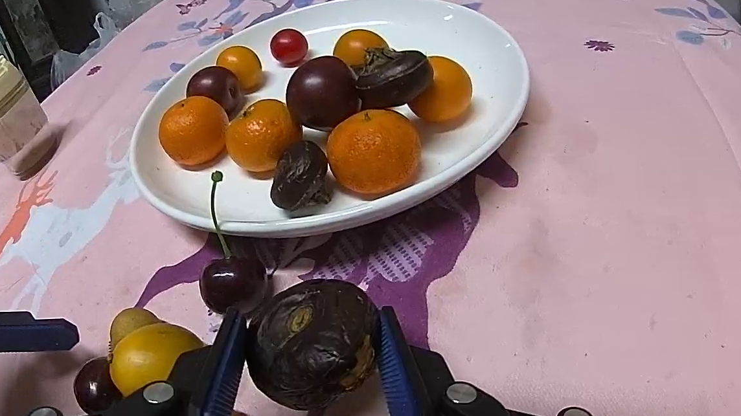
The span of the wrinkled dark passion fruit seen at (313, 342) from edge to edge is 3.6 cm.
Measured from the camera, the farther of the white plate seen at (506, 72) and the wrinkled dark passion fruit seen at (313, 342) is the white plate.
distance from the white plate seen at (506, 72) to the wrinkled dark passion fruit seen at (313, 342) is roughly 19.3 cm
